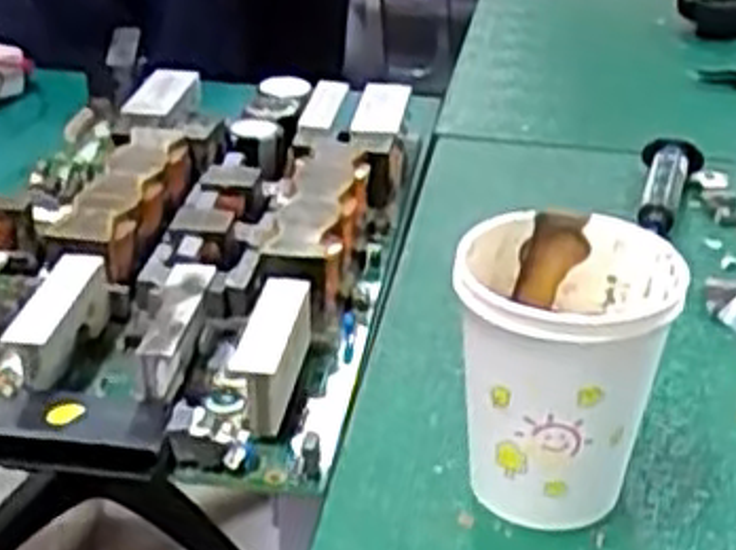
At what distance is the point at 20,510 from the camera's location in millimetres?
1600

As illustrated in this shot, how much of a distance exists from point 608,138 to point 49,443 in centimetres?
40.0

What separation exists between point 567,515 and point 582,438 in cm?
3.4

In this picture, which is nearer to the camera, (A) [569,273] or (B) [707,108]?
(A) [569,273]

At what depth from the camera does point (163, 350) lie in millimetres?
460

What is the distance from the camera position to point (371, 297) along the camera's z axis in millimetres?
563

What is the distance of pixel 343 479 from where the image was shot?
446mm

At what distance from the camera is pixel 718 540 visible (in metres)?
0.421

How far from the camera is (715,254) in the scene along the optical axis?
2.006ft

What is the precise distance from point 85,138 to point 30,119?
5.4 cm

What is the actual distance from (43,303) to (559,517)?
24.2cm

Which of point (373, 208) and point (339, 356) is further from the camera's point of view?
point (373, 208)

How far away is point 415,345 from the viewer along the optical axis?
52.9 centimetres

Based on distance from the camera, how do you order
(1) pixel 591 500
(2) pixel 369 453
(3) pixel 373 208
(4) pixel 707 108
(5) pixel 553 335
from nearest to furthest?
(5) pixel 553 335 → (1) pixel 591 500 → (2) pixel 369 453 → (3) pixel 373 208 → (4) pixel 707 108

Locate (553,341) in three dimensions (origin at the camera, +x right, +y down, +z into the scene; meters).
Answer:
(0.056, 0.020, 0.374)

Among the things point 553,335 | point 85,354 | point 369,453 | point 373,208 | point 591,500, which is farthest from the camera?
point 373,208

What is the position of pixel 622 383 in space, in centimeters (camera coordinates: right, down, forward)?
(7.9, 3.4, 38.2)

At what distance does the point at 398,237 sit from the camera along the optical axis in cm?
61.7

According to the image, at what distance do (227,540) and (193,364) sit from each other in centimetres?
96.7

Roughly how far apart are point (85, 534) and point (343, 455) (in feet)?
3.933

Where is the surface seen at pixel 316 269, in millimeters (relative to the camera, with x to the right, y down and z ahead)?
(-21, -2, 507)

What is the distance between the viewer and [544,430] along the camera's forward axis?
1.302 ft

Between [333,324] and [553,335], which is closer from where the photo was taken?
[553,335]
